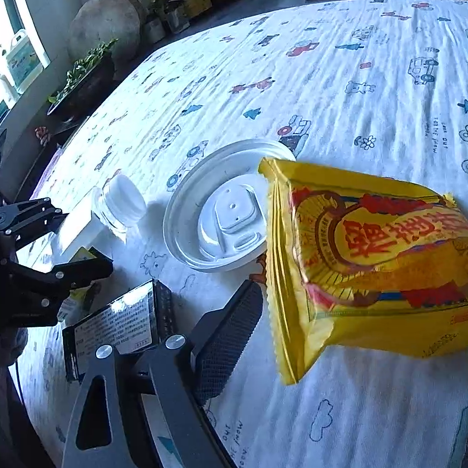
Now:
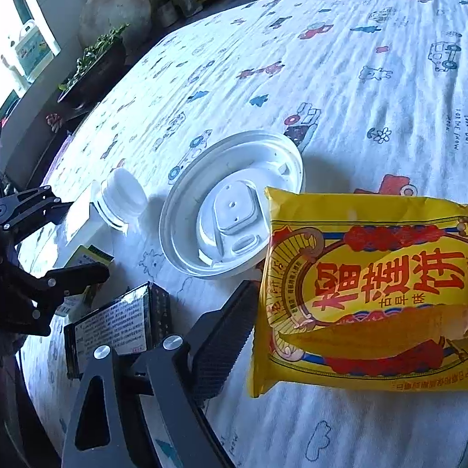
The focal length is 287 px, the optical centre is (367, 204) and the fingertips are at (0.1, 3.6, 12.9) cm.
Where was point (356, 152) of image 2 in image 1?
[345, 157]
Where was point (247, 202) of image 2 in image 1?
[247, 203]
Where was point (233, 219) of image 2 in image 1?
[234, 219]
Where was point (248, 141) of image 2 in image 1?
[245, 149]
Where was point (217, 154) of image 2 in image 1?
[215, 162]
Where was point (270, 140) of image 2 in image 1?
[266, 147]
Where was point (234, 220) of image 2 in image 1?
[235, 219]
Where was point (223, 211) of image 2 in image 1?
[224, 212]
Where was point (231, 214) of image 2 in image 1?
[232, 214]
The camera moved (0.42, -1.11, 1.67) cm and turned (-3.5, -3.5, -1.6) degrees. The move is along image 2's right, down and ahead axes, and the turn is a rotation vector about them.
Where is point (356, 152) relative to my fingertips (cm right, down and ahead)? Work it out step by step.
In image 1: (345, 157)
Lens distortion: small
Without the rotation = (345, 157) rotated by (3.5, 3.5, 1.6) degrees = (364, 139)
Shift in y = 139 − 152 = -13 px
Pixels from centre = 139 − 204 = -65 px
Depth = (focal length × move down − pixels from centre × move ahead) / shift = (287 × (-1.11) − (-65) × 1.67) / (-13) = (-318.57 − (-108.55)) / (-13) = -210.02 / (-13) = 16.2 cm
Right of the camera = (x − centre x) × depth / focal length = (356 − 367) × 16.2 / 287 = -0.6 cm
Down from the camera = (y − centre y) × depth / focal length = (152 − 204) × 16.2 / 287 = -2.9 cm
Offset = (right, down, depth) − fingertips = (-0.6, -2.9, 16.2) − (0.1, 3.6, 12.9) = (-0.7, -6.5, 3.3) cm
Is that point where the fingertips would close? no
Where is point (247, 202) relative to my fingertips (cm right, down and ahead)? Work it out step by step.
In image 1: (247, 203)
Lens distortion: small
Without the rotation = (247, 203) rotated by (3.5, 3.5, 1.6) degrees = (267, 183)
Shift in x = 267 − 247 = 20 px
Pixels from centre = 267 − 367 = -100 px
Depth = (focal length × move right − pixels from centre × move ahead) / shift = (287 × 0.42 − (-100) × 1.67) / 20 = (120.54 − (-167)) / 20 = 287.54 / 20 = 14.4 cm
Right of the camera ≈ -6.4 cm
Down from the camera ≈ -0.1 cm
Offset = (right, down, depth) − fingertips = (-6.4, -0.1, 14.4) − (0.1, 3.6, 12.9) = (-6.5, -3.7, 1.5) cm
Is that point where the fingertips would close? no
